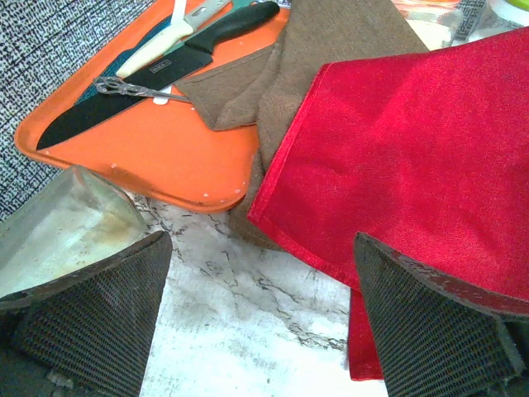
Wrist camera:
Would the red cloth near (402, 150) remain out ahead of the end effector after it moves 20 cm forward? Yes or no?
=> No
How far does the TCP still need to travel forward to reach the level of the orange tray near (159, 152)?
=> Roughly 12.8 cm
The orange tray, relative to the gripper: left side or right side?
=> Left
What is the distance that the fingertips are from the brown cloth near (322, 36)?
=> Roughly 26.5 cm
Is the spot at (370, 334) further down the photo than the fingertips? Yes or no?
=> Yes
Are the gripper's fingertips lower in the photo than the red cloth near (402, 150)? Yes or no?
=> Yes
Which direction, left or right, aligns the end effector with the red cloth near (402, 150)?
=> Right
